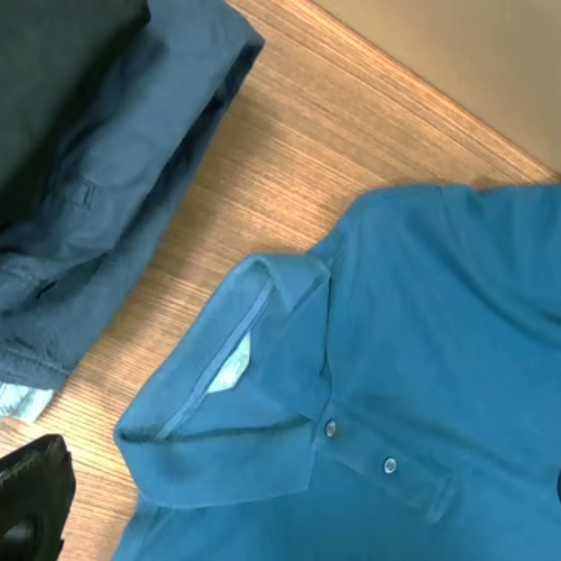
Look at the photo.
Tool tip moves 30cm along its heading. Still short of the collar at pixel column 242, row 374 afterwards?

no

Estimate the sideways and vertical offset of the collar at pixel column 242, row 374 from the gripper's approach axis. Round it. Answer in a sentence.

You'd move 6cm to the left and 15cm down.

